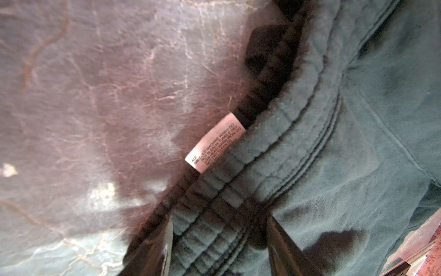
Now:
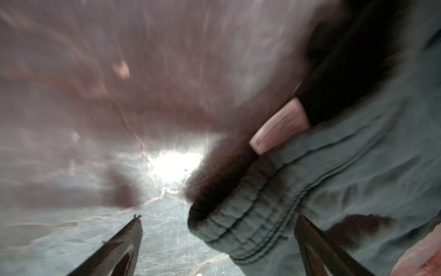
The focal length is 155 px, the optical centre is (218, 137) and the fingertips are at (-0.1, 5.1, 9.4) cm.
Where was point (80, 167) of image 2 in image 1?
out of view
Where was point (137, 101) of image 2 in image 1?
[37, 194]
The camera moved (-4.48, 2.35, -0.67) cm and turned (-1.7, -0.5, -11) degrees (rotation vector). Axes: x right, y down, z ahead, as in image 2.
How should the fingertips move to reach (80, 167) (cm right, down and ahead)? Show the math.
Same point in image 1: out of view, so can't triangulate
Depth ≈ 8.4 cm
Right of the camera = (x - centre x) * depth / focal length = (80 - 218) * 8.4 / 155 = -7.5 cm
Down from the camera = (y - centre y) * depth / focal length = (167 - 137) * 8.4 / 155 = 1.6 cm
From the fingertips = (right, down, depth) - fingertips = (-7.5, 1.6, 8.4) - (-0.1, 5.1, 9.4) = (-7.4, -3.5, -1.0) cm
Is that point where the fingertips would close? no
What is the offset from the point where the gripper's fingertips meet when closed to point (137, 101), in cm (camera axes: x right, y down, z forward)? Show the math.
Same point in image 1: (37, 194)
Lens distortion: small
Without the rotation = (37, 194) rotated by (1.7, 0.5, 11) degrees = (34, 154)
Parallax in x = 34 - 137 = -103 px
Pixels from centre = 34 - 218 = -184 px
Depth = (focal length * move right - pixels from centre * move ahead) / parallax = (155 * (-4.48) - (-184) * (-0.67)) / (-103) = (-694.4 - 123.28) / (-103) = -817.68 / (-103) = 7.9 cm
Right of the camera = (x - centre x) * depth / focal length = (137 - 218) * 7.9 / 155 = -4.1 cm
Down from the camera = (y - centre y) * depth / focal length = (101 - 137) * 7.9 / 155 = -1.8 cm
From the fingertips = (right, down, depth) - fingertips = (-4.1, -1.8, 7.9) - (-0.1, 5.1, 9.4) = (-4.0, -6.9, -1.5) cm
Is that point where the fingertips would close? no
